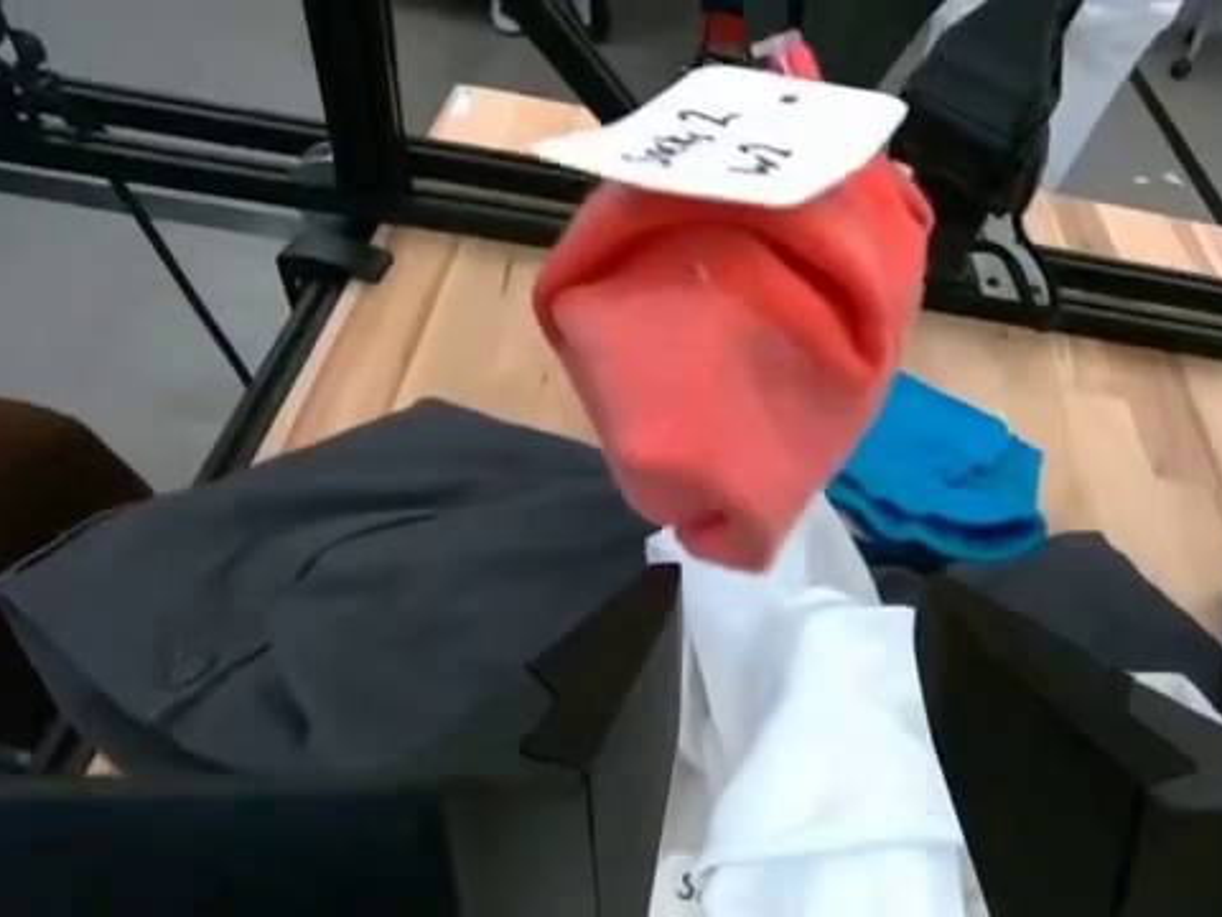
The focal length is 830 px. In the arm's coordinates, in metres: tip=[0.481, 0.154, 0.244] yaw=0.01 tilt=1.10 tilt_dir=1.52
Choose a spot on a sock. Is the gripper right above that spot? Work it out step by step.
Sock: pixel (731, 332)
Where the gripper would land: (696, 896)
Offset right in the picture ≈ -0.013 m (as if seen from straight overhead; perspective puts the point's pixel right of the landing spot)
Offset up in the picture ≈ 0.023 m
Picture right, in the arm's axes = (cos(yaw), sin(yaw)) = (cos(0.01), sin(0.01)) = (1.000, 0.010)
Picture up, in the arm's axes = (-sin(yaw), cos(yaw)) = (-0.010, 1.000)
Move = offset right × picture right + offset up × picture up = -0.013 × (1.000, 0.010) + 0.023 × (-0.010, 1.000) = (-0.013, 0.023) m
Goal = tip + move = (0.481, 0.154) + (-0.013, 0.023) = (0.468, 0.177) m
Length of the move = √((-0.013)² + 0.023²) = 0.026 m
Lined up (within 0.02 m)? 0.026 ≥ 0.02, so no
